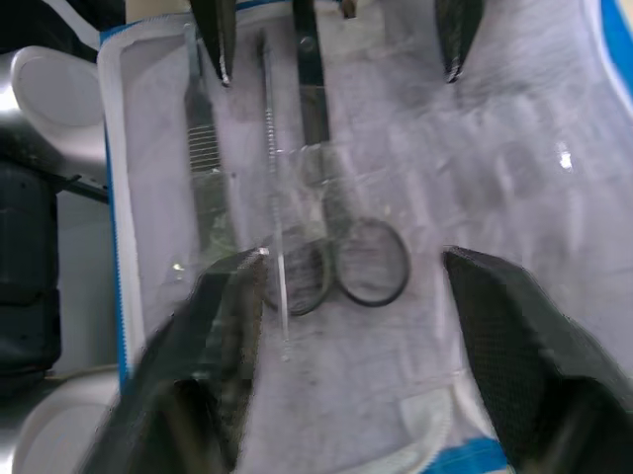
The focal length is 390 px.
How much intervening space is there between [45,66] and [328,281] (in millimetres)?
275

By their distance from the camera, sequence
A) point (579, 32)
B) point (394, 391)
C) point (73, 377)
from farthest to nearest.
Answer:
point (73, 377), point (579, 32), point (394, 391)

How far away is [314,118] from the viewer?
126 millimetres

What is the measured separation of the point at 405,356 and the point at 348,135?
6.9 cm

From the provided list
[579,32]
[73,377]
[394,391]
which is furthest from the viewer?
[73,377]

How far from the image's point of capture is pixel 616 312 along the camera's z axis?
11.0 cm

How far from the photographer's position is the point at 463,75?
13.0cm

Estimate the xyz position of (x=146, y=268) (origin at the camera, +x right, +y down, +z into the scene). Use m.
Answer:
(-0.050, 0.010, 0.113)

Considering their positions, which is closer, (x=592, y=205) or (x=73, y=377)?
(x=592, y=205)

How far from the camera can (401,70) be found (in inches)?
5.14

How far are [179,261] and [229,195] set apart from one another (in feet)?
0.08

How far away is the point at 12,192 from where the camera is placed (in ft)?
0.75

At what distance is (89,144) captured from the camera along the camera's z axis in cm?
27.5

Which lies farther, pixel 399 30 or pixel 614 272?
pixel 399 30

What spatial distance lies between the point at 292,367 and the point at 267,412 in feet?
0.04

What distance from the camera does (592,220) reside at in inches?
4.61

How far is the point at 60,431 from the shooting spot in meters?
0.21

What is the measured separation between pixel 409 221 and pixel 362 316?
32mm

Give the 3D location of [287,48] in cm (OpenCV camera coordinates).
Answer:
(-1.1, -6.3, 13.3)

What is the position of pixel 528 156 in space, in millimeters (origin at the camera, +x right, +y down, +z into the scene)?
(67, -24, 122)

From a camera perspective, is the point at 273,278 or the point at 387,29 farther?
the point at 387,29

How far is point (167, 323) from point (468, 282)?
7.3cm

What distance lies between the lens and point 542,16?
13.5 centimetres
